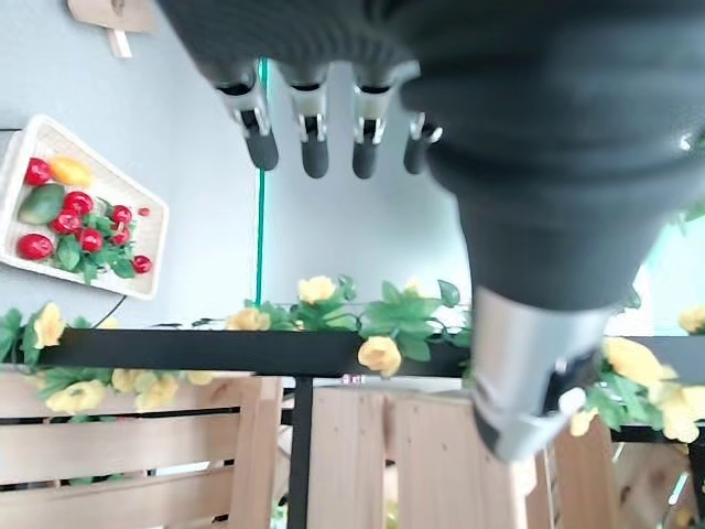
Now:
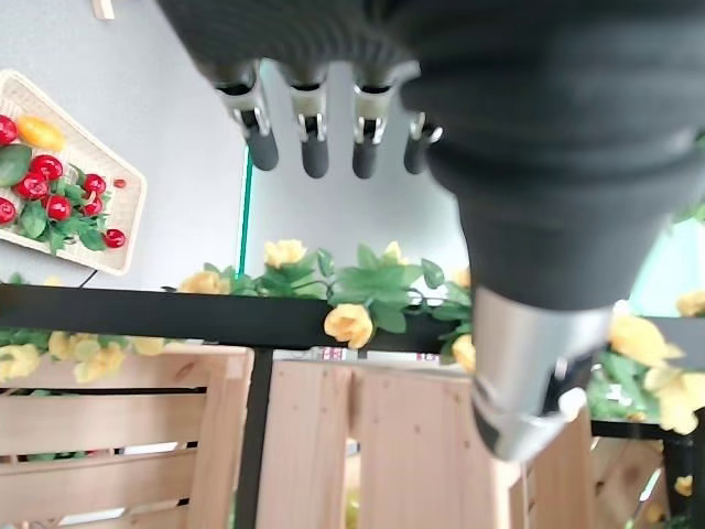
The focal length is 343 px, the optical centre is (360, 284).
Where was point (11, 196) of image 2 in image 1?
[47, 232]
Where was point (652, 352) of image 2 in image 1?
[649, 373]
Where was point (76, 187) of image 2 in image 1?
[105, 219]
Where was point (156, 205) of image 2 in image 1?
[177, 230]
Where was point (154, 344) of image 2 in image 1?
[205, 375]
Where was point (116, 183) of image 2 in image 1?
[140, 212]
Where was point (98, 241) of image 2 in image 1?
[128, 269]
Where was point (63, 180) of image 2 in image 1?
[93, 213]
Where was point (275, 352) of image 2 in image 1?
[314, 380]
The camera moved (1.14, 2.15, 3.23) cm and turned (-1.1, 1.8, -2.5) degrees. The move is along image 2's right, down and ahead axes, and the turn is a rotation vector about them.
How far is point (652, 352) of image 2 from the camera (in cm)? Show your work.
In image 1: (649, 373)
Lens distortion: small
Without the rotation = (649, 373) rotated by (1.1, -1.8, 2.5) degrees = (626, 376)
Shift in x = 626 - 652 = -26 px
Pixels from centre = 626 - 360 = 266 px
Depth = (focal length * move right - pixels from centre * move ahead) / shift = (343 * 1.14 - 266 * 3.23) / (-26) = (391.02 - 859.18) / (-26) = -468.16 / (-26) = 18.0 cm
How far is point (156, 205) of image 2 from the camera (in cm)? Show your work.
In image 1: (177, 230)
Lens distortion: small
Without the rotation = (177, 230) rotated by (1.1, -1.8, 2.5) degrees = (165, 214)
Shift in x = 165 - 156 = 9 px, too small to triangulate
Depth ≈ 117.9 cm
